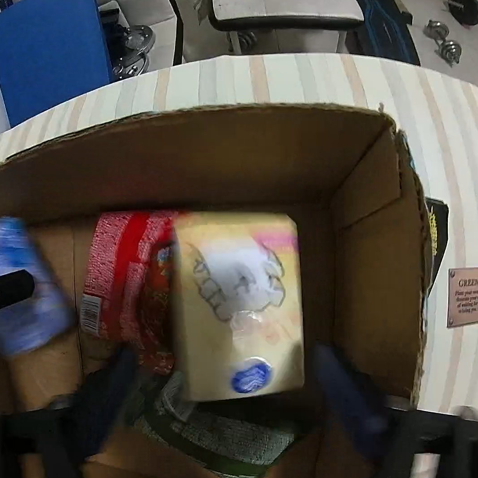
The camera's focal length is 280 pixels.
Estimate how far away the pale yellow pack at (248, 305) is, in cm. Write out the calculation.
Physical size: about 6.9 cm
Edges: (173, 308), (301, 303)
Size in pixels = sqrt((301 - 173)^2 + (308 - 303)^2) = 128 px
Depth = focal length * physical size / size in pixels = 280 * 6.9 / 128 = 15.1 cm
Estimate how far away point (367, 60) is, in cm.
17.5
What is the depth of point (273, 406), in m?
0.177
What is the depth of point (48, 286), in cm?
18.3
